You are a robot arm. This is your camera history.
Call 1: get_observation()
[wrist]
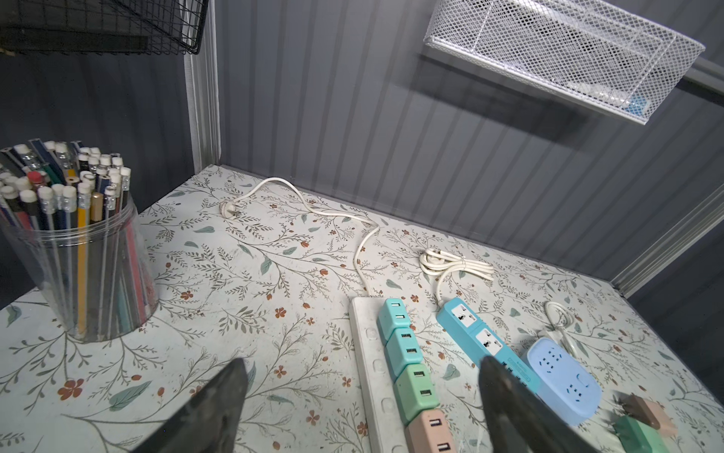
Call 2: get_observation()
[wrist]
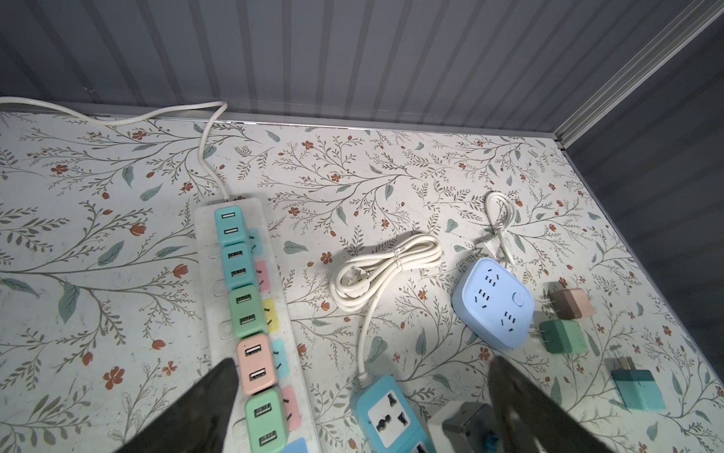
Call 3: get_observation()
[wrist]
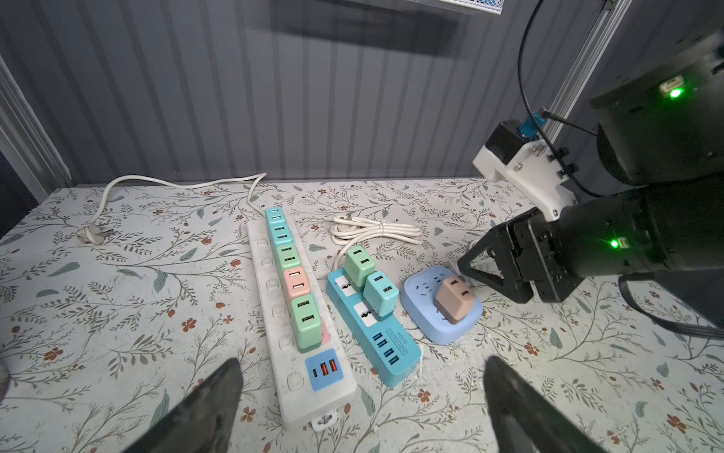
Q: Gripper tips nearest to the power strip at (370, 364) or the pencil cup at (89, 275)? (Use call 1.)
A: the power strip
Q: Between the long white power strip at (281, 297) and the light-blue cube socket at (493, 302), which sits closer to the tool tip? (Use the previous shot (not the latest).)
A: the long white power strip
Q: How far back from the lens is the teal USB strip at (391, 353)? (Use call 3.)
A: approximately 11.8 inches
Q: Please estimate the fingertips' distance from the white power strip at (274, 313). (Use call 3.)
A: approximately 9.9 inches
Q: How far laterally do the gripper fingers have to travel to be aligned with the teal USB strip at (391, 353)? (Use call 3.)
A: right 1.5 inches
